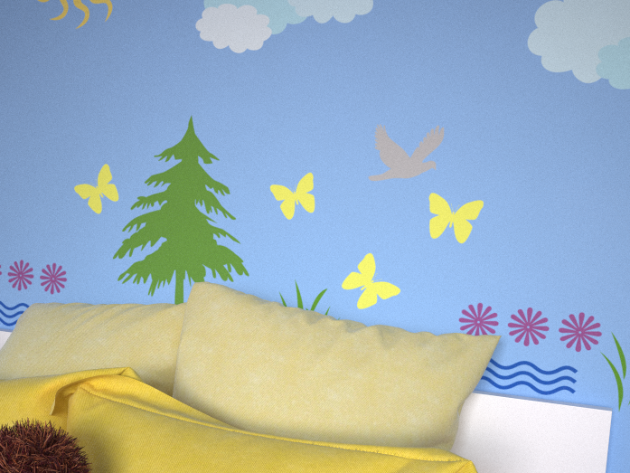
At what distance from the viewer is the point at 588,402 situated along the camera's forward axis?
148 centimetres

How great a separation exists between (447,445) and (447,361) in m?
0.15

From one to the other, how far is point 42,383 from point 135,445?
0.23 meters

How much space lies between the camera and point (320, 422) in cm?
127

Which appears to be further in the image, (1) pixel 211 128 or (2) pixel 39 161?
(2) pixel 39 161

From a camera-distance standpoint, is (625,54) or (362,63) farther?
(362,63)

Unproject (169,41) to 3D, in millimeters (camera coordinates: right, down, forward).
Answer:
(-330, -440, 1879)

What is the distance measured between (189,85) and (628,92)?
933 millimetres

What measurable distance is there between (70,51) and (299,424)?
45.8 inches

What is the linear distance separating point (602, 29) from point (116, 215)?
1117mm

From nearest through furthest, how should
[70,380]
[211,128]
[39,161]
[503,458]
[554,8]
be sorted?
[70,380] < [503,458] < [554,8] < [211,128] < [39,161]

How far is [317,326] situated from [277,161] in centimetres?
48

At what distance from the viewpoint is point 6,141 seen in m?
2.02

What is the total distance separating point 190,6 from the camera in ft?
6.13

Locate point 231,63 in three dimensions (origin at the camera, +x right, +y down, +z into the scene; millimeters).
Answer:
(-183, -378, 1818)

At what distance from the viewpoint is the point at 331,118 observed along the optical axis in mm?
1723

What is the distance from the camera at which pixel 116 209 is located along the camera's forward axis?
1.89 meters

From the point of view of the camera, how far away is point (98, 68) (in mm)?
1944

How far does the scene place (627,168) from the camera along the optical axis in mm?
1503

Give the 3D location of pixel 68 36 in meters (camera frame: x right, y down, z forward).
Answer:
(-0.59, -0.47, 1.98)

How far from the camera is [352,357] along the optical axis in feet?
4.45

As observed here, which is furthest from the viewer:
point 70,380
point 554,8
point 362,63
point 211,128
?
point 211,128

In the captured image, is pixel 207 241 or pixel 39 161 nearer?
pixel 207 241
